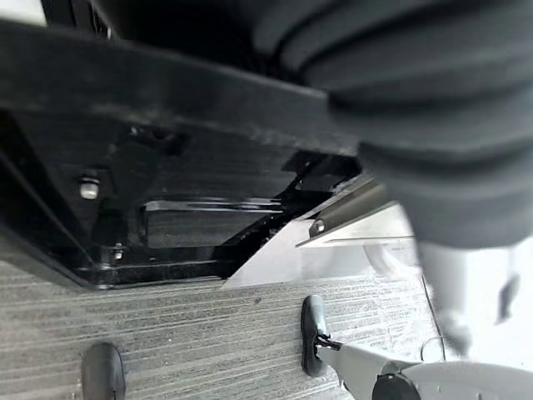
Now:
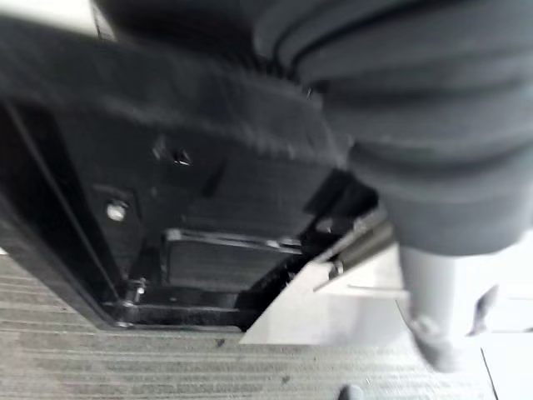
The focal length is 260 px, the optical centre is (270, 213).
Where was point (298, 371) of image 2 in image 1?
[268, 293]
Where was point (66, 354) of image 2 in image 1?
[40, 304]
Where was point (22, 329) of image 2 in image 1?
out of view
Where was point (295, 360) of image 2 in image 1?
[265, 285]
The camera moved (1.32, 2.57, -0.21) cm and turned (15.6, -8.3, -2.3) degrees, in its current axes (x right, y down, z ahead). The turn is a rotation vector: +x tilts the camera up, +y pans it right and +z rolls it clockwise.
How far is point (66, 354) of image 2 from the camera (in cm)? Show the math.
Match in image 1: (40, 304)
Lens distortion: small
Without the rotation = (40, 304) rotated by (-15.6, 8.3, 2.3) degrees = (71, 368)
Shift in y = 368 - 354 = 14 px
Pixels from centre = 368 - 213 = 155 px
Depth = (focal length * move down - pixels from centre * move ahead) / shift = (260 * 2.57 - 155 * (-0.21)) / 14 = (668.2 - (-32.55)) / 14 = 700.75 / 14 = 50.1 cm
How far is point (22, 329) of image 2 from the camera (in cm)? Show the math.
Match in image 1: out of view, so can't triangulate
Depth by eye ~ 50.9 cm
